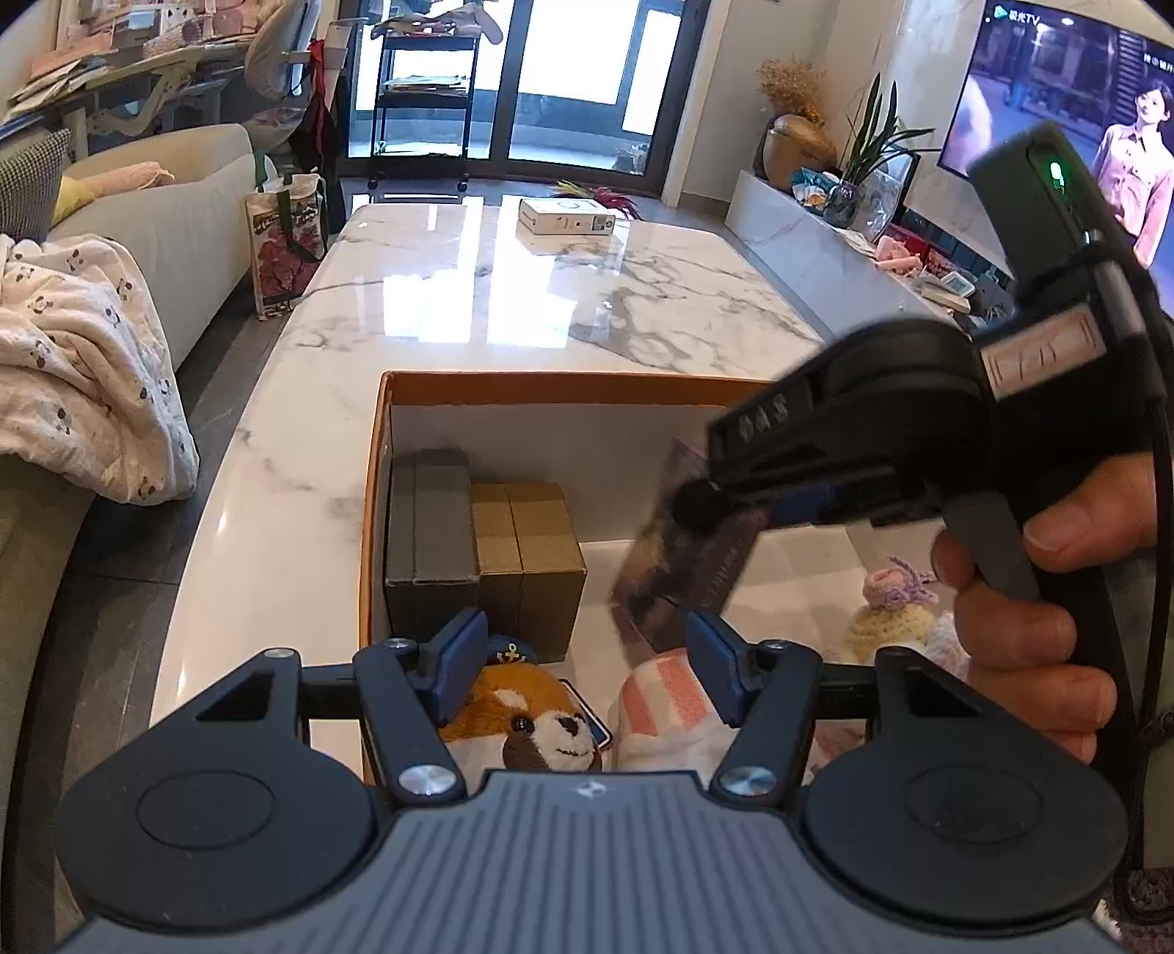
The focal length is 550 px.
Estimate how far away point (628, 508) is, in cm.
29.4
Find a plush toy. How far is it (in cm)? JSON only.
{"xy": [519, 717], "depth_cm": 17.5}
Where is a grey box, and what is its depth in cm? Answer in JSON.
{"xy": [446, 577], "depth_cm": 18.4}
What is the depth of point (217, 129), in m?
0.89
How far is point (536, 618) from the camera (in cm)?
22.6
